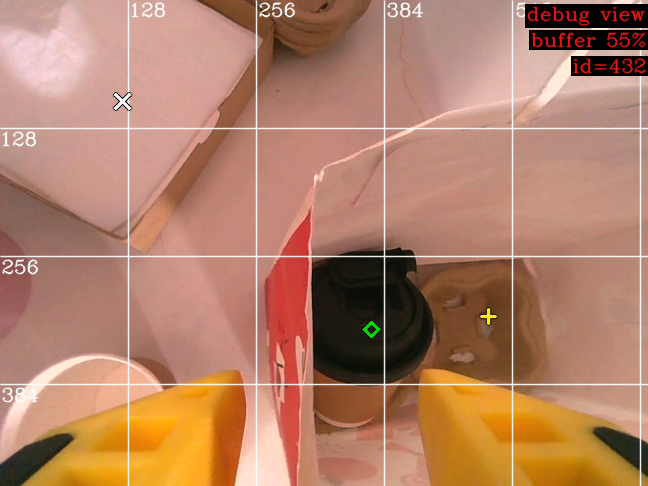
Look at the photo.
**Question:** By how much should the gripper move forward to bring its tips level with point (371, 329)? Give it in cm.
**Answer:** ~11.1 cm.

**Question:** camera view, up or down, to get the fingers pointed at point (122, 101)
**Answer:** Up.

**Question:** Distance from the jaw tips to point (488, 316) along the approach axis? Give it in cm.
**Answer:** ~22.1 cm.

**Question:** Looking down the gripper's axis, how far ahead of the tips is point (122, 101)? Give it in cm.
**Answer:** ~26.3 cm.

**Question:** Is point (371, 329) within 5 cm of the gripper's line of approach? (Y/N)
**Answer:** N.

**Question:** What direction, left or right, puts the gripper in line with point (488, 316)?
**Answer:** Right.

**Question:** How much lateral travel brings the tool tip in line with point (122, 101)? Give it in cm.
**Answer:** Left 16.6 cm.

